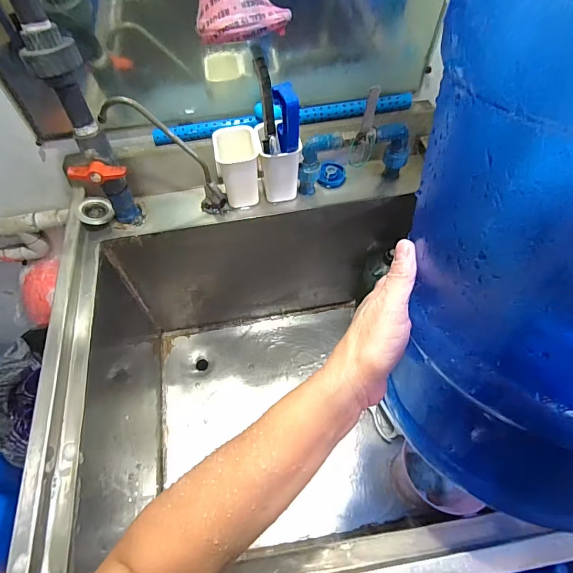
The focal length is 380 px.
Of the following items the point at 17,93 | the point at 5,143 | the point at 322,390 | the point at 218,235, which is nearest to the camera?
the point at 322,390

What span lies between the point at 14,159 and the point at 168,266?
0.409m

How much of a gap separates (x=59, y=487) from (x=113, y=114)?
27.67 inches

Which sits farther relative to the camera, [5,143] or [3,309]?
[3,309]

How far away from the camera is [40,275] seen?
2.876ft

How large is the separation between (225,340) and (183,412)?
20.2cm

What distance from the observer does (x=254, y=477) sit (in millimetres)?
261

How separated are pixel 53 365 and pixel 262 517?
0.390 meters

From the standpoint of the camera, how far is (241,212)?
714mm

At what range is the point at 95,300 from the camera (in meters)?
0.597

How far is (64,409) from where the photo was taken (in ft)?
1.646

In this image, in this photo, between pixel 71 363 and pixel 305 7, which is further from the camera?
pixel 305 7

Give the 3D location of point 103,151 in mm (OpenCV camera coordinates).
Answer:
(-291, -215, 593)

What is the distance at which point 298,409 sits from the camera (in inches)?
10.61

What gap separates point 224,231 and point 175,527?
2.912ft

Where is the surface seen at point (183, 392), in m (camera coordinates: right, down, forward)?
(-0.246, 0.253, 0.886)

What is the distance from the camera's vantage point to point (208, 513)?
255 mm

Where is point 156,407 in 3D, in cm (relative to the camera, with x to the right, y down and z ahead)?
(-30.5, 28.3, 86.8)

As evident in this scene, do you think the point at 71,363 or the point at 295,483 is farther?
the point at 71,363

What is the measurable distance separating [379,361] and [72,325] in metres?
0.492

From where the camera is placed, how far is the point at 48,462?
454 mm

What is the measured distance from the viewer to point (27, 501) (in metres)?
0.416

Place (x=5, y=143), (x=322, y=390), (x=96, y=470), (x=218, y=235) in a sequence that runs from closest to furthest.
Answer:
(x=322, y=390) → (x=5, y=143) → (x=96, y=470) → (x=218, y=235)
